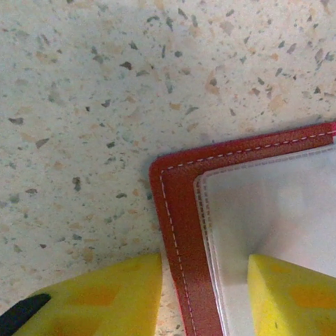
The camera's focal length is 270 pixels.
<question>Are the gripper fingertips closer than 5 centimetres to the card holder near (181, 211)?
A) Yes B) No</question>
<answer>A)</answer>
